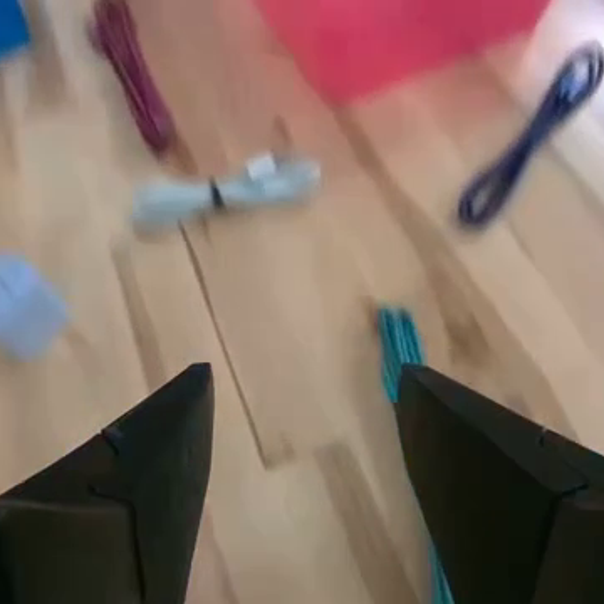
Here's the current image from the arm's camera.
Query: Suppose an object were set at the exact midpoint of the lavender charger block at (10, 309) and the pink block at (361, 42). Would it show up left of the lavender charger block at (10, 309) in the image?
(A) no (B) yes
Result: (A) no
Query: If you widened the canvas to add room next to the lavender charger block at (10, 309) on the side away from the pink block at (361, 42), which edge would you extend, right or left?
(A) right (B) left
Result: (B) left
